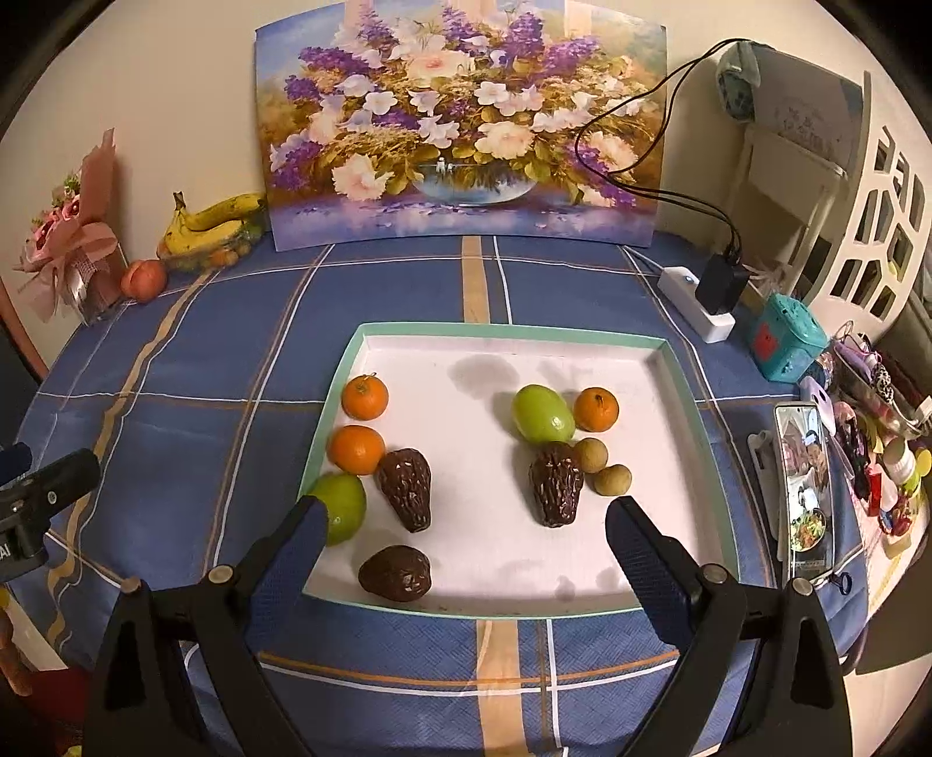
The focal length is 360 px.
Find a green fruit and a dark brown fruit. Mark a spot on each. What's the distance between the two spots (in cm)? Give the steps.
Green fruit: pixel (344, 507), depth ≈ 20.2 cm
Dark brown fruit: pixel (557, 484), depth ≈ 21.6 cm
Gap in the image plane ≈ 13.2 cm
Depth gap = 21.6 - 20.2 = 1.4 cm
Straight-line distance = √(gap in the image plane² + depth gap²) = √(13.2² + 1.4²) = 13.3 cm
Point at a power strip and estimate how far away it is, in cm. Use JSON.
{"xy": [696, 306], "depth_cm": 34.9}
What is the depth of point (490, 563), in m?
0.210
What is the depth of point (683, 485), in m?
0.238
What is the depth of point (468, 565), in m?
0.210
